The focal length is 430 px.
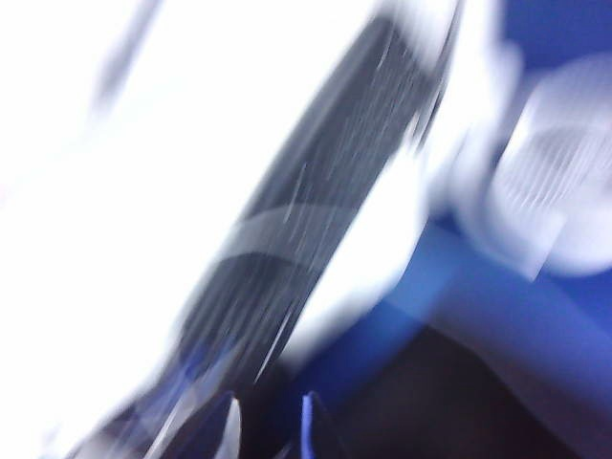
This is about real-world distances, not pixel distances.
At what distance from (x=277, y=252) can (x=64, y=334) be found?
0.200 m

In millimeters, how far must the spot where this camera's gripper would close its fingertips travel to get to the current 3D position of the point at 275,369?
506

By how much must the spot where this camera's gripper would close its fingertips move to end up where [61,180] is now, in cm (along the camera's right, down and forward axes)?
(-16.9, -7.1, 21.6)

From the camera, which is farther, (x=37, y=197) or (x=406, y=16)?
(x=406, y=16)

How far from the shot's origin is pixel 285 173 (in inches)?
16.74

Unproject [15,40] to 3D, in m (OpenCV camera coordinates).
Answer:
(-0.204, -0.129, 0.299)

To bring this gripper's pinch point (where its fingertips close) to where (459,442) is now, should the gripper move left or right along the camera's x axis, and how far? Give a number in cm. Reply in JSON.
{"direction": "right", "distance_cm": 14.7}

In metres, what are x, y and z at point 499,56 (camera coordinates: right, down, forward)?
(0.262, -0.239, 0.610)

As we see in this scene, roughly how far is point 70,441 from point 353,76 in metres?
0.450

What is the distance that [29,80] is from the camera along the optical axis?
0.314 metres

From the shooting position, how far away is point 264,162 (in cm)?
42.4

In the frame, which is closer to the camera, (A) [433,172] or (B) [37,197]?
(B) [37,197]

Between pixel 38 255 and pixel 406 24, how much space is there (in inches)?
16.14

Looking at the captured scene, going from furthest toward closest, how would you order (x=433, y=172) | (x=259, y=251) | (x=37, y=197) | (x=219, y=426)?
(x=433, y=172) > (x=259, y=251) > (x=37, y=197) > (x=219, y=426)

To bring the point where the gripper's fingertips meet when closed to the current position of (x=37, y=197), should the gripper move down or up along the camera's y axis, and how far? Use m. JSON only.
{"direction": "up", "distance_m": 0.059}

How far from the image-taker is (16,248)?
1.012 feet

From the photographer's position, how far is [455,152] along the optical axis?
0.657m

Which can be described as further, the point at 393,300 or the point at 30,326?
the point at 393,300

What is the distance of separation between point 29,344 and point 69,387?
0.066 metres

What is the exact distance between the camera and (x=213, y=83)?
1.177 feet

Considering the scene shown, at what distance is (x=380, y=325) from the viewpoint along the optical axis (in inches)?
25.89

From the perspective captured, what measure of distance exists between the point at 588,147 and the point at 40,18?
0.582 metres

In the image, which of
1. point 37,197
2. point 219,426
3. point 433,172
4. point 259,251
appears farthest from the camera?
point 433,172

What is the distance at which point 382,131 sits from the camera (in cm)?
51.1

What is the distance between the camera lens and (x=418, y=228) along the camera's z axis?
68.9 centimetres

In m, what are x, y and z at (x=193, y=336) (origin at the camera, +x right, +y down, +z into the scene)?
(-0.112, 0.103, 0.416)

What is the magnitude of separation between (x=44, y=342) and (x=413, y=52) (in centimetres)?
46.1
